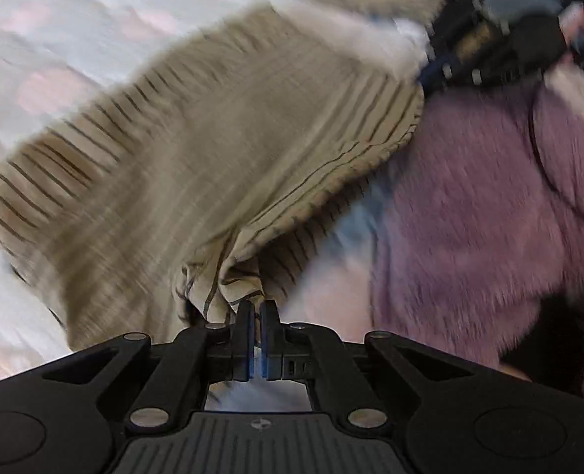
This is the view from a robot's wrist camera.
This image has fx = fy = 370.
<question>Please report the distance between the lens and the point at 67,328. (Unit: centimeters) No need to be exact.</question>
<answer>18 centimeters</answer>
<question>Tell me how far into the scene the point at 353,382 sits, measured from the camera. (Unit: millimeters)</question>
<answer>74 millimeters</answer>
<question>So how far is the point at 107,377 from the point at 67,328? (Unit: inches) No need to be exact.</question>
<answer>6 inches</answer>
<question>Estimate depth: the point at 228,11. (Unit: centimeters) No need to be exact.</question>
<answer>37 centimeters</answer>
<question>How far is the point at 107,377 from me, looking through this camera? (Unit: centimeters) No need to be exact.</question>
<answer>7 centimeters</answer>
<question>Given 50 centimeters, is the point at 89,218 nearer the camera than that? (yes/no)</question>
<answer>Yes</answer>
